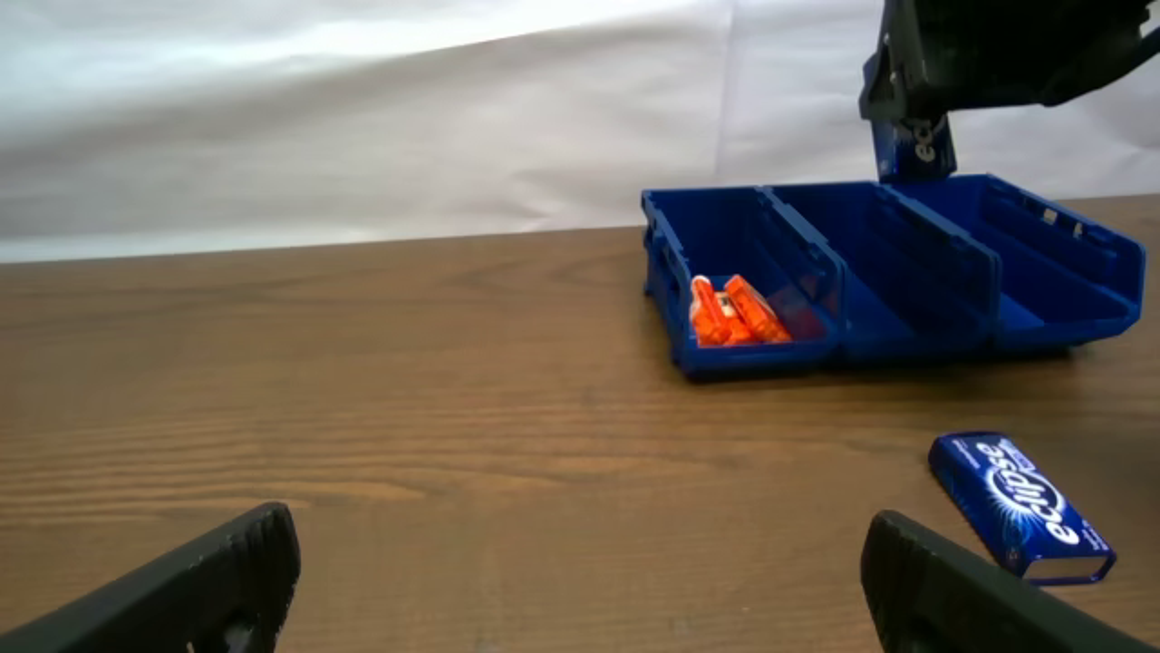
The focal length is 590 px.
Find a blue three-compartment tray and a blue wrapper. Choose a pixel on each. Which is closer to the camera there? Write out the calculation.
Blue three-compartment tray: pixel (932, 271), depth: about 41.2 cm
Blue wrapper: pixel (1044, 543), depth: about 25.5 cm
Comparison: 25.5 < 41.2
Answer: blue wrapper
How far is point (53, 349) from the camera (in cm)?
44.9
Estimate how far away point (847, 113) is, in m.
0.574
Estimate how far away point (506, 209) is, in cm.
59.9
